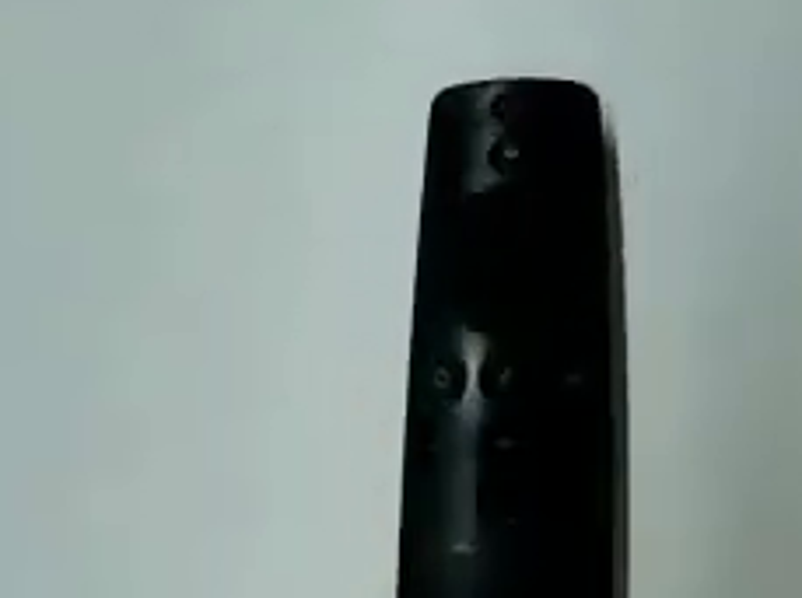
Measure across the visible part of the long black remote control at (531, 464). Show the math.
Actual span: about 3.8 cm
Endpoints: (409, 464), (616, 465)
Span in the image = sqrt((616 - 409)^2 + (465 - 464)^2) = 207 px
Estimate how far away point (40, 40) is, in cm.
21.8
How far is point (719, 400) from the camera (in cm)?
14.5
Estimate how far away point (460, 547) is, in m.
0.12
